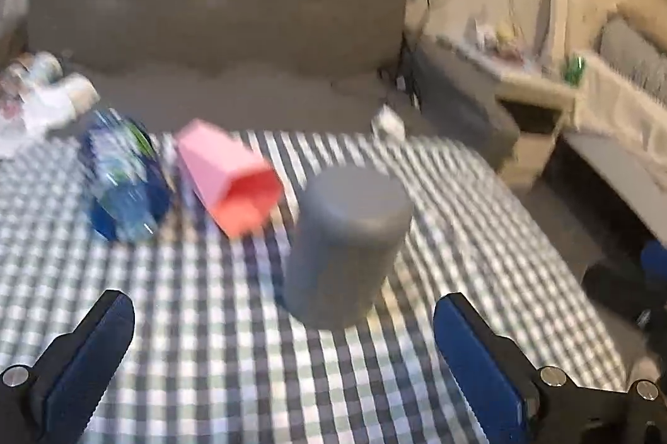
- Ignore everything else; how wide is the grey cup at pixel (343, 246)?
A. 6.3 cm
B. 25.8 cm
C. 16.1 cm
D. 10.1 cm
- A
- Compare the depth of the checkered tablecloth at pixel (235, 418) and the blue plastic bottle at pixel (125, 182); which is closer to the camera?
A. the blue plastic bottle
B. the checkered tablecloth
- B
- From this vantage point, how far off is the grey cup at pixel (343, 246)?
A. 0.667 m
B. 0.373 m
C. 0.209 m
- C
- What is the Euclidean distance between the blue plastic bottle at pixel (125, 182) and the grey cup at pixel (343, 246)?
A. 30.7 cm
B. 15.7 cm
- B
